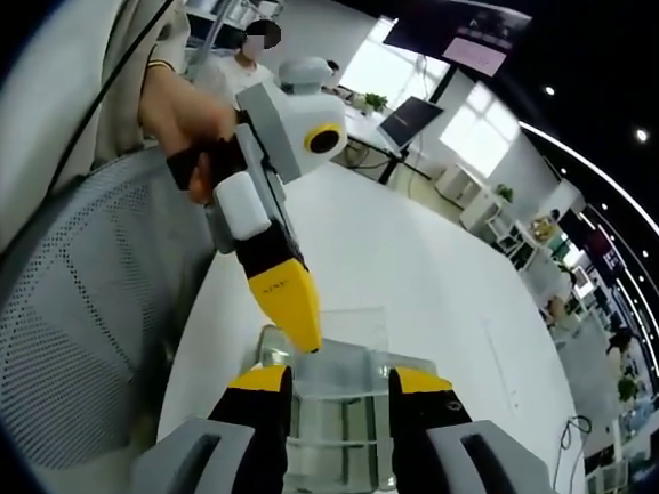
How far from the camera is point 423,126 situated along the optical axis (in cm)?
72.2

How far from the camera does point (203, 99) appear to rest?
0.132 meters

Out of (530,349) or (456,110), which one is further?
(456,110)

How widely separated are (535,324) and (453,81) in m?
4.842

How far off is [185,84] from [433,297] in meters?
0.510

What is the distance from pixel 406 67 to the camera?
11.176 feet

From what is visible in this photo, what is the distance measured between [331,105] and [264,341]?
0.204 metres

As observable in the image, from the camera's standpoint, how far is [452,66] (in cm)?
69.0

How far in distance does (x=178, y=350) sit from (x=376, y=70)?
4820 mm

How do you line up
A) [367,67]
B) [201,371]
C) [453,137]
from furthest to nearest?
[453,137] → [367,67] → [201,371]

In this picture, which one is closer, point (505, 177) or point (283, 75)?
point (283, 75)

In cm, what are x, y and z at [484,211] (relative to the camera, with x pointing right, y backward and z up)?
(235.5, -311.8, 57.6)

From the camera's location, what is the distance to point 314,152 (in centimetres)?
16.7

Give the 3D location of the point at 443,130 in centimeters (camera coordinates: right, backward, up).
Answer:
(222.8, -403.0, 236.1)

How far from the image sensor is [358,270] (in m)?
0.412

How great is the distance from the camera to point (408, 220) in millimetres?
674

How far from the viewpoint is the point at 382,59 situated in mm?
3374
